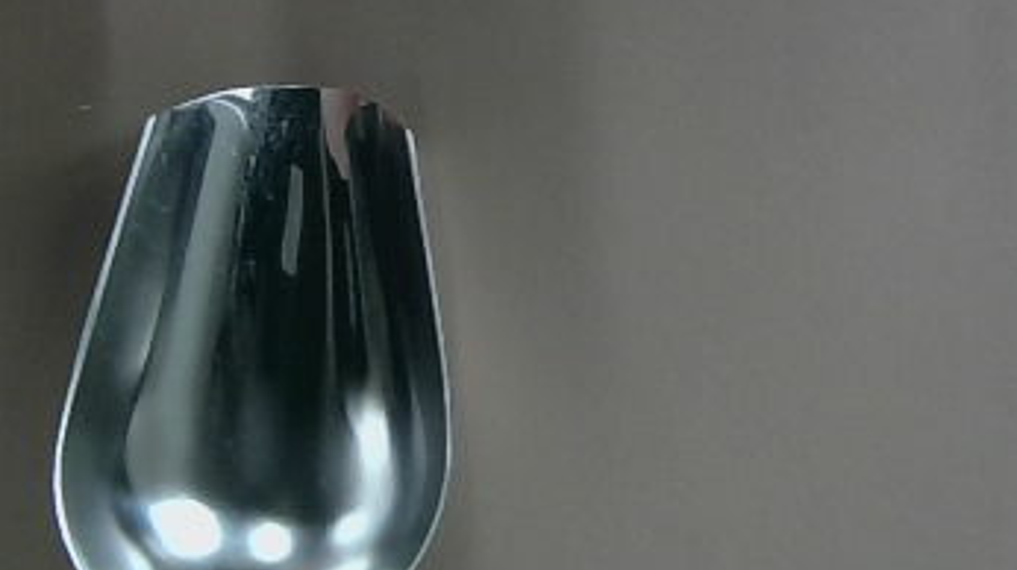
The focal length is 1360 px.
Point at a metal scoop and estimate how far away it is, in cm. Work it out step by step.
Position in the image: (254, 415)
Edge pixels: (60, 520), (436, 520)
Size in pixels = 436 - 60 = 376 px
Physical size ≈ 9.4 cm
Distance from the camera = focal length * physical size / size in pixels = 1360 * 9.4 / 376 = 34.0 cm
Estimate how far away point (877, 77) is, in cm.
37.9
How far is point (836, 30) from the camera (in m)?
0.38
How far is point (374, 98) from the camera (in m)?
0.38
